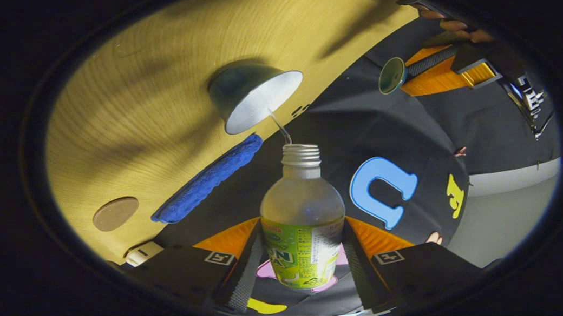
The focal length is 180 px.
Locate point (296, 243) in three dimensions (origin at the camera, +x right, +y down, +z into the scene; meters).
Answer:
(0.008, 0.064, 0.101)

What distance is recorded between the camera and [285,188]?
0.376 feet

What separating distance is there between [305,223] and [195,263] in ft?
0.23

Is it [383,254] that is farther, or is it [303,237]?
[303,237]

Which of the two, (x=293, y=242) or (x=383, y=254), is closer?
(x=383, y=254)

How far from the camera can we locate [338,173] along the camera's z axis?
0.61 m

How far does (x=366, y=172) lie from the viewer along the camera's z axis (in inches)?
22.49

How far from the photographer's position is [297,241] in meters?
0.10

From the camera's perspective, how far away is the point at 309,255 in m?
0.10

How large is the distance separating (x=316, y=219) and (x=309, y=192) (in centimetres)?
2.1

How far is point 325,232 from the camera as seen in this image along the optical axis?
0.10 meters

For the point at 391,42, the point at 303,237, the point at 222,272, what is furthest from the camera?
the point at 391,42

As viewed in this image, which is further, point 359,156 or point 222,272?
point 359,156

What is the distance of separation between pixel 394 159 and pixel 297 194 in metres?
0.62

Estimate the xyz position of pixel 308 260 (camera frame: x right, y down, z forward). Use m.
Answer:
(0.017, 0.082, 0.101)

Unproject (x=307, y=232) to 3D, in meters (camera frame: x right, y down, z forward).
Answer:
(0.015, 0.053, 0.099)

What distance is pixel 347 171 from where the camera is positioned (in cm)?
60.1

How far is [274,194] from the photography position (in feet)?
0.38

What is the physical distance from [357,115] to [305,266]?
1.972ft

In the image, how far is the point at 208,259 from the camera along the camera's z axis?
70 millimetres

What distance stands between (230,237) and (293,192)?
0.06 meters

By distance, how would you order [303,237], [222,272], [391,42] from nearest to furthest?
[222,272]
[303,237]
[391,42]
